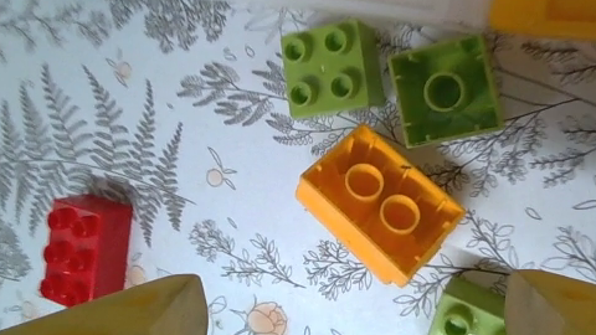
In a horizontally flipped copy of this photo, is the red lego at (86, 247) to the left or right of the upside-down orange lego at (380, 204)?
right
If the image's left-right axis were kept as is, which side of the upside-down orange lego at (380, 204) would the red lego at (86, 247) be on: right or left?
left
